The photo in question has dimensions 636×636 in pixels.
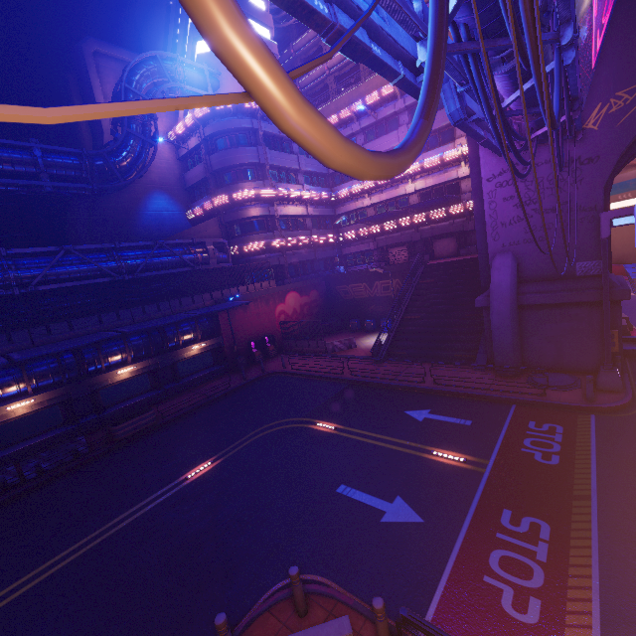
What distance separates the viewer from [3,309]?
16984mm

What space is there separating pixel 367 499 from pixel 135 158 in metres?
26.9

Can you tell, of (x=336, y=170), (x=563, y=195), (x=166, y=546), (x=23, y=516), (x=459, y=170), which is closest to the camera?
(x=336, y=170)

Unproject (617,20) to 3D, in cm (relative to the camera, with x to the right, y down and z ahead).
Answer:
(1162, -1155, 1234)

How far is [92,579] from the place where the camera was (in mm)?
8828

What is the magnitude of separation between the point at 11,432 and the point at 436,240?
114 feet

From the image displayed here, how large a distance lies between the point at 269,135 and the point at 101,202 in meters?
16.4

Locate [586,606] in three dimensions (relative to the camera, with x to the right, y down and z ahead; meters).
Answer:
(5.23, 5.62, 6.19)

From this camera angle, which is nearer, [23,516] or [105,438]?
[23,516]

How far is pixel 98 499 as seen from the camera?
12.5 metres

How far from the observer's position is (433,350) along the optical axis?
20.8m

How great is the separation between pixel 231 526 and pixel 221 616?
408 centimetres

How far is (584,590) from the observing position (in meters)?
6.46

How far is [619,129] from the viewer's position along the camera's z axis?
511 inches

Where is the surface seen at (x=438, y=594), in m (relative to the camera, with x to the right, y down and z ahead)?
(2.61, 5.99, 6.88)

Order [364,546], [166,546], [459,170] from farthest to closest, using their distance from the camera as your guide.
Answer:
[459,170] → [166,546] → [364,546]

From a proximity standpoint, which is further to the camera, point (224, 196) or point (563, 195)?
point (224, 196)

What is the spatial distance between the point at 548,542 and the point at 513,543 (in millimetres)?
771

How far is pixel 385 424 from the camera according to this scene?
1412 cm

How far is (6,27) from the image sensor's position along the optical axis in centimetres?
3922

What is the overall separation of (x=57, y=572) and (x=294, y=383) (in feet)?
45.6

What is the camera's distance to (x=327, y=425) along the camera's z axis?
14844 millimetres

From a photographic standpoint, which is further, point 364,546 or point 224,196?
point 224,196
